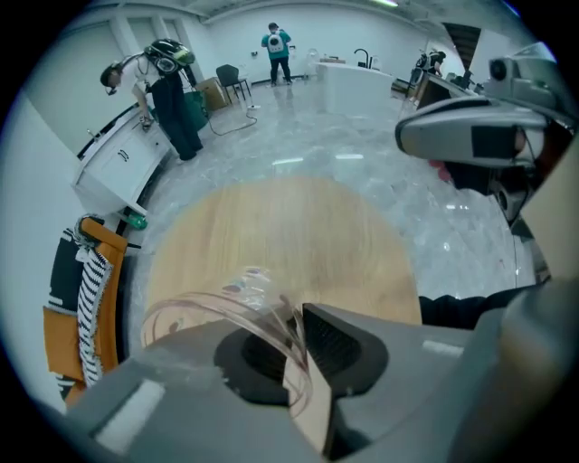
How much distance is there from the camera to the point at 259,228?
21.9cm

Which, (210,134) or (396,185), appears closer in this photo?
(396,185)

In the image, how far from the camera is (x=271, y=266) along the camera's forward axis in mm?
199

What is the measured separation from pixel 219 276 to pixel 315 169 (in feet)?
2.99

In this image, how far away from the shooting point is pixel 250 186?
25.5 centimetres

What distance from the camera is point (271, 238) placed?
0.21 metres

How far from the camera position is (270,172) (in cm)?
91.0

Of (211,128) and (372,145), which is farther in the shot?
(211,128)

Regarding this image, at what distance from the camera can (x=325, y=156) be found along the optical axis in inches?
37.06

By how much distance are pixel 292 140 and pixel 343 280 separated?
1264 millimetres

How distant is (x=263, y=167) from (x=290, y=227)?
90.0cm

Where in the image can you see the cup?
(227, 303)

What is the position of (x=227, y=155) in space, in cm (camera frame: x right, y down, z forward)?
(-60.4, -72.3, 106.5)

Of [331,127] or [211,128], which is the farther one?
[211,128]

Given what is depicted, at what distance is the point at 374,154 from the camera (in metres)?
0.94

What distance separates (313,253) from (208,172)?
1.24 m

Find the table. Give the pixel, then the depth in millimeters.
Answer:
(289, 236), 212 millimeters

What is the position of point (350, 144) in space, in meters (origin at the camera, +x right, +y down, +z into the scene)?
(0.485, -0.789, 1.002)

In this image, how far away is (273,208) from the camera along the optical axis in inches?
9.10
